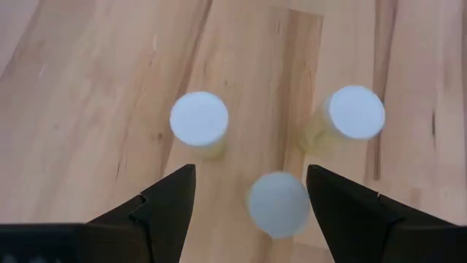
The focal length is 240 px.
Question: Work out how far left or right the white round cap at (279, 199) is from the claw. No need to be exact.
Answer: Right by 0.01 m.

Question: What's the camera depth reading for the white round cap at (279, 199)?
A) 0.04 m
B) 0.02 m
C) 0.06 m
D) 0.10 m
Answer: D

